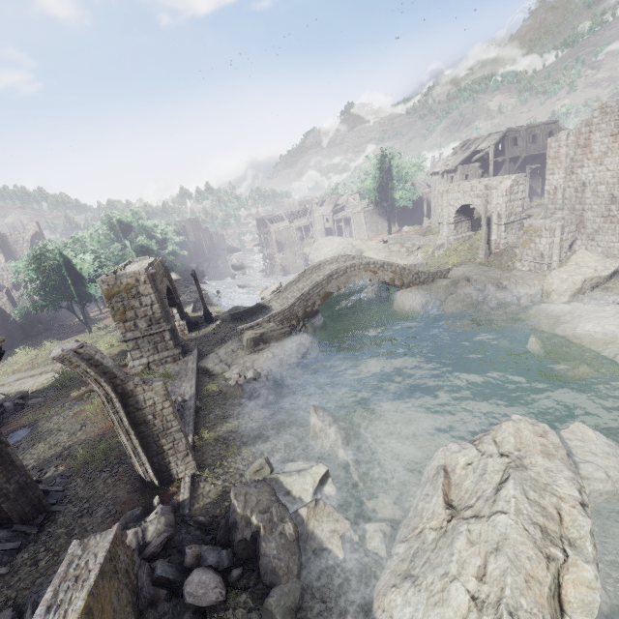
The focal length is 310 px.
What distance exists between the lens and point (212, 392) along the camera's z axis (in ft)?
53.8

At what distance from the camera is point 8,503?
28.6ft

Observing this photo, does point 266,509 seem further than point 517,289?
No

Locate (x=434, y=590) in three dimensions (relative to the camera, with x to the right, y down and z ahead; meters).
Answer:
(2.51, 5.62, 6.20)

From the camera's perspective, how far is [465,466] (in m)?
8.59

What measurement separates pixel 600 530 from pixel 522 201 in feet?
89.0

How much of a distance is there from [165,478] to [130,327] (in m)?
10.9

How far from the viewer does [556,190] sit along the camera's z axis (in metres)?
23.0

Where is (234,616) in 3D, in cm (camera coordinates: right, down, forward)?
(-166, 680, 686)

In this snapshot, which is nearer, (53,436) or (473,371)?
(53,436)

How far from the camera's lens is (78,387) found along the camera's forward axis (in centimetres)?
1848

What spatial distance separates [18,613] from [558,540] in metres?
11.7

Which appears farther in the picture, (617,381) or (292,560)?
(617,381)

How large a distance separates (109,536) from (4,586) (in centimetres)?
407

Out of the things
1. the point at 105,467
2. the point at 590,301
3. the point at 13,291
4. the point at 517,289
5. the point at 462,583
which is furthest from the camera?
the point at 13,291

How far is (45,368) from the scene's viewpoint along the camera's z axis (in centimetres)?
2230

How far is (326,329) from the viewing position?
25781mm

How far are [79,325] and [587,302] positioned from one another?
45314 mm

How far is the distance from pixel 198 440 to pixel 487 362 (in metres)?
15.4

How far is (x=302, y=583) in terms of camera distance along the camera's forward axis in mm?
7391

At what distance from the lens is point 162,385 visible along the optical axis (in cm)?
966

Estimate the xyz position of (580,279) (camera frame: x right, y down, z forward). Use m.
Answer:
(16.55, -1.86, 18.88)

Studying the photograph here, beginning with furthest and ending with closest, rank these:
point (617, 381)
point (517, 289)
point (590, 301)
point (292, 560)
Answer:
1. point (517, 289)
2. point (590, 301)
3. point (617, 381)
4. point (292, 560)
